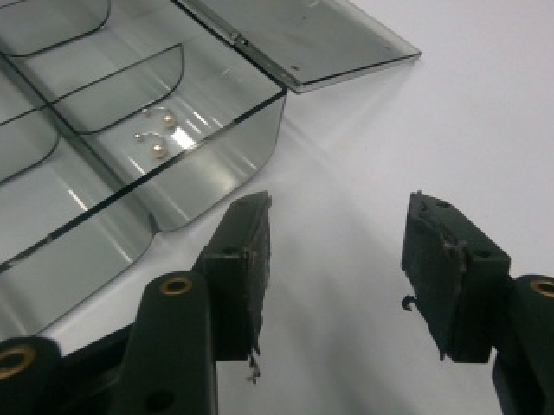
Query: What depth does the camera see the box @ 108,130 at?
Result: Approx. 168mm
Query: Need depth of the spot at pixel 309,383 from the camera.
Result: Approx. 128mm
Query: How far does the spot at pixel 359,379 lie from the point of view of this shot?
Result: Approx. 130mm
